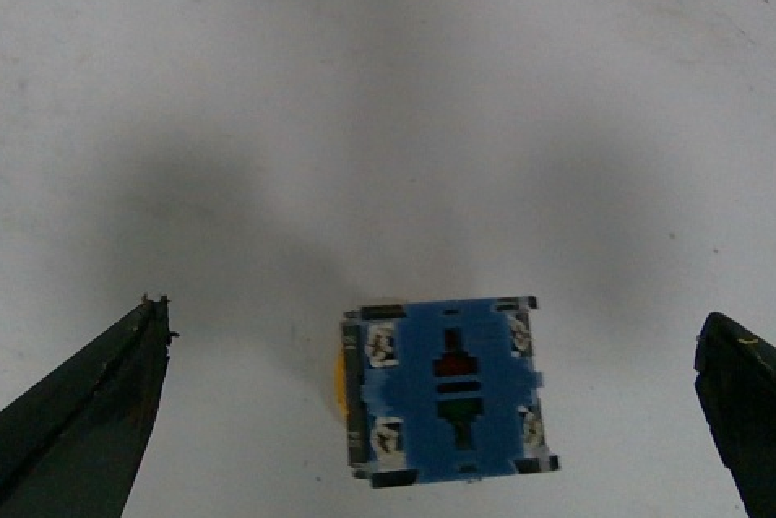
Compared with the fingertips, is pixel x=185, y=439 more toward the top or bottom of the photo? bottom
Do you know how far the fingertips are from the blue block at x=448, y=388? 1.9 cm
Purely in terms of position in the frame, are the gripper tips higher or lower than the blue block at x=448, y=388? higher
